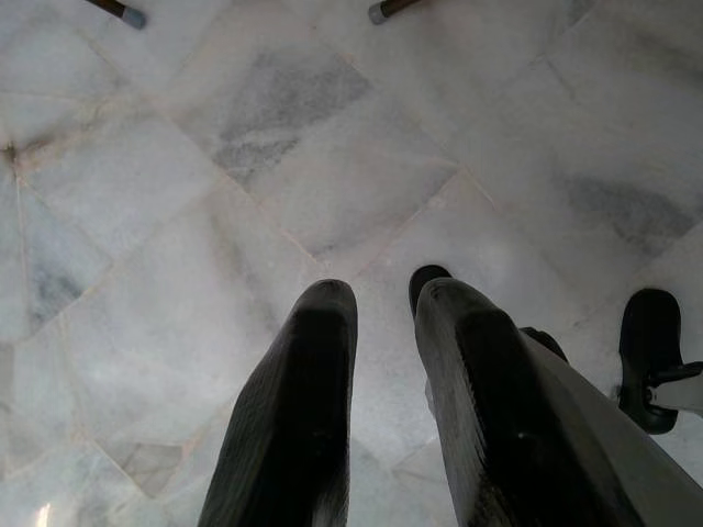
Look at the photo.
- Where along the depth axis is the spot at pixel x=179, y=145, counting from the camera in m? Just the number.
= 0.710
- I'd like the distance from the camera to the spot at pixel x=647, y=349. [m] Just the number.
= 0.611
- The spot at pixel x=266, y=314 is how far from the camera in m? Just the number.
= 0.695
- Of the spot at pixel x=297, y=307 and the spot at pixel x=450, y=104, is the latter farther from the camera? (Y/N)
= Y
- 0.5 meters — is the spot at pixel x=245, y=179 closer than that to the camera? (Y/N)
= N
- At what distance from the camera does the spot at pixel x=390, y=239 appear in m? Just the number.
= 0.670
